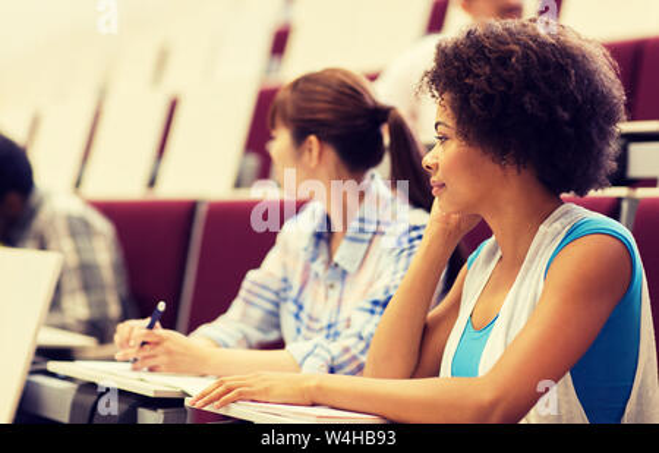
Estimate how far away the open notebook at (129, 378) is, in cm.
476.5
